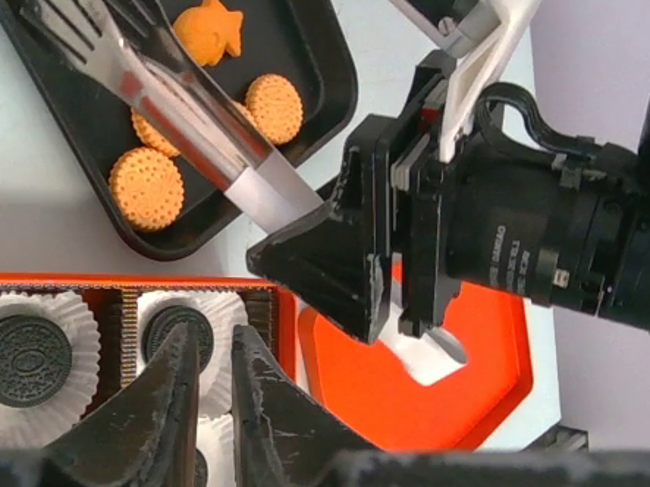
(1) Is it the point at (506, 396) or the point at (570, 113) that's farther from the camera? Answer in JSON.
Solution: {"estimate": "point at (570, 113)"}
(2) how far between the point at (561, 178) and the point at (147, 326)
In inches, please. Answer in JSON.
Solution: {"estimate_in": 9.0}
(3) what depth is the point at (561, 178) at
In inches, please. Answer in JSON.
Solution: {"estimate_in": 9.4}
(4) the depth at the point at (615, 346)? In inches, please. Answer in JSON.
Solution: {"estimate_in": 32.5}
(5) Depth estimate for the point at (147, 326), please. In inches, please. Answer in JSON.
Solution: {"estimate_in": 13.9}
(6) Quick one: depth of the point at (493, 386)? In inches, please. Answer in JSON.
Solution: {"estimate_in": 27.0}
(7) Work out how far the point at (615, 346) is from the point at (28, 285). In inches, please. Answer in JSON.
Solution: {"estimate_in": 29.4}
